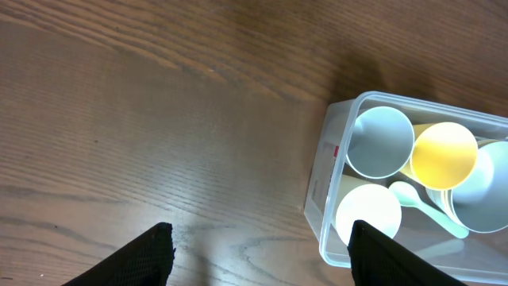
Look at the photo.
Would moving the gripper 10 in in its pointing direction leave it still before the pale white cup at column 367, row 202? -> No
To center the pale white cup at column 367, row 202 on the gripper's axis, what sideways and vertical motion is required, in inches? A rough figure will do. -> right by 5 / down by 4
